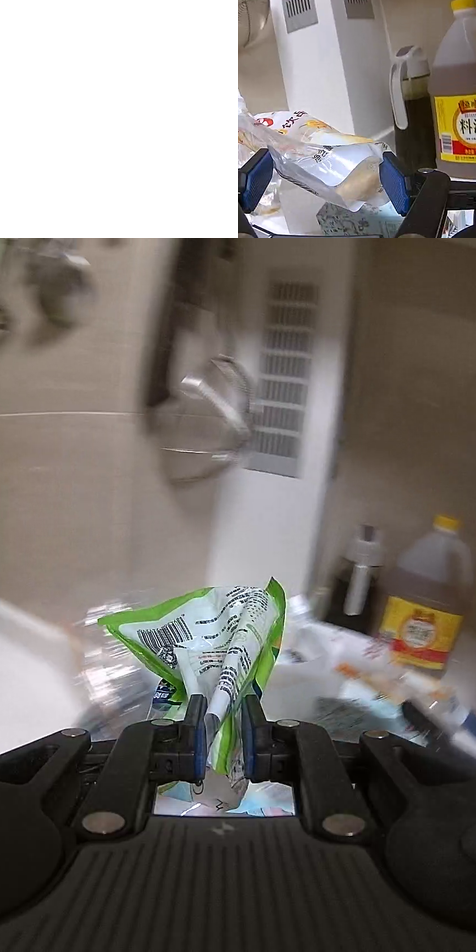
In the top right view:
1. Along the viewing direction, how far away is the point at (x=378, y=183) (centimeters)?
about 13.3 cm
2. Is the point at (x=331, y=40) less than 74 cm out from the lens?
yes
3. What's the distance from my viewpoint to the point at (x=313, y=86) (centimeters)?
about 50.0 cm
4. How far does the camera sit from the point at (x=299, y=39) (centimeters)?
about 49.2 cm
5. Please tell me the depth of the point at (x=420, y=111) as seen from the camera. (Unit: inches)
about 17.4 in
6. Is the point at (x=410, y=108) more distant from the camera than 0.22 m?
yes
